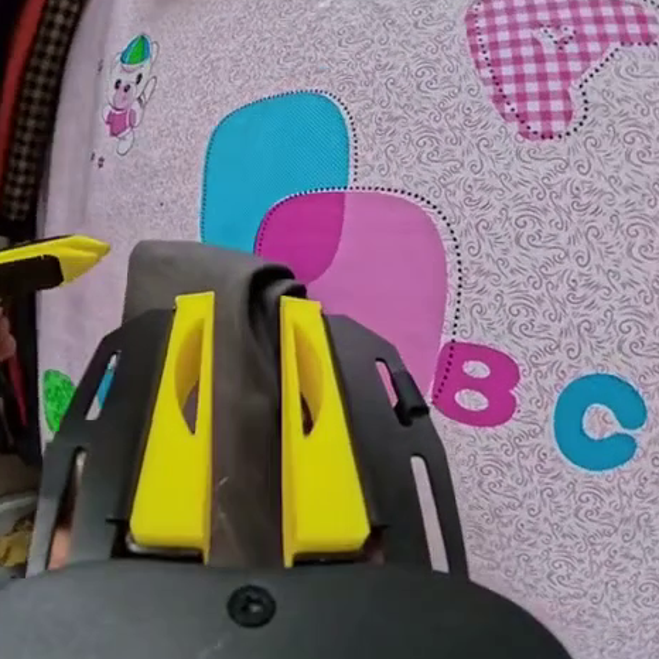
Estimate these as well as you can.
Operator: How far is the spot at (173, 225) located from the spot at (299, 4), in metres? Leave out the unit.
Robot: 0.235
Operator: When you look at this photo, can you tell me which of the two, the spot at (374, 228) or the spot at (495, 236), is positioned farther away from the camera that took it?
Robot: spot at (374, 228)
Operator: From this vantage point, how far off is the spot at (419, 183), in metres? Leave out the unit.
Robot: 0.222
Operator: Is the spot at (521, 24) nearer to the camera than the spot at (211, 622), or the other way round?
Robot: spot at (211, 622)
Operator: How far off is the spot at (299, 4) from whoever took this picture, in metres? Leave out the unit.
Robot: 0.248
